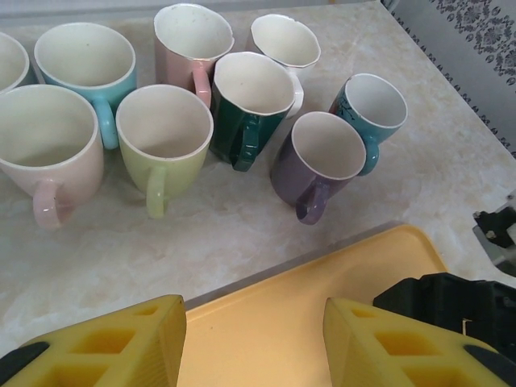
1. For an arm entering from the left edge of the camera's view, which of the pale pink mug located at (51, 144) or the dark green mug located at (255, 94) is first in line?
the pale pink mug
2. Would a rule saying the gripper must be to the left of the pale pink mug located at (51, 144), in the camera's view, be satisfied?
no
